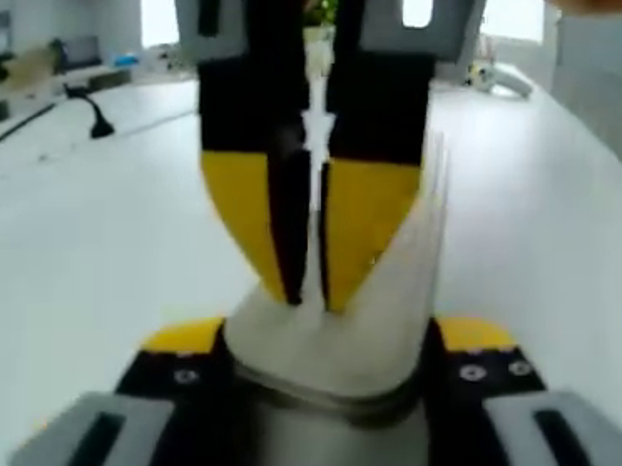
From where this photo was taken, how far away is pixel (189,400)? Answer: 2.8 in
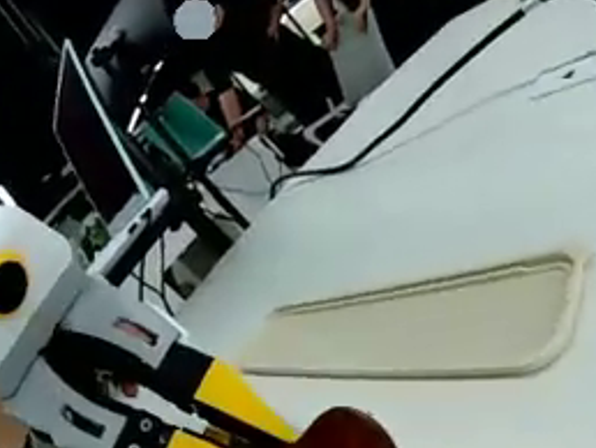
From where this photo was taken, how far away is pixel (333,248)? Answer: 15.1 in
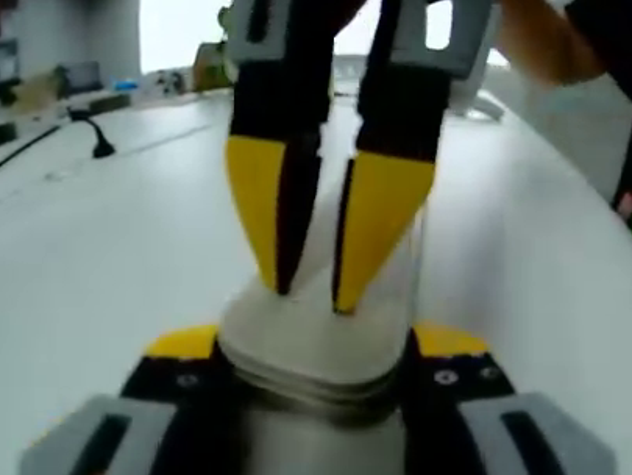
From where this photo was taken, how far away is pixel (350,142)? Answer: 16.4 in
